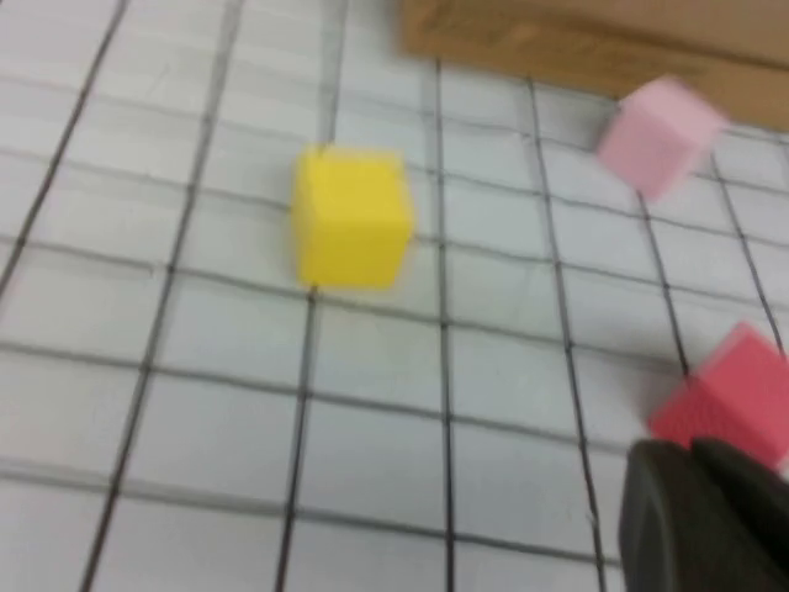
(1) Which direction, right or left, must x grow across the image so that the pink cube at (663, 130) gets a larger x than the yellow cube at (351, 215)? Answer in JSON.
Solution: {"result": "right"}
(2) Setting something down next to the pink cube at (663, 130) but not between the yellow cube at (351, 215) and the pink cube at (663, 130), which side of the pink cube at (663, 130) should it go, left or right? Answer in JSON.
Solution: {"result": "right"}
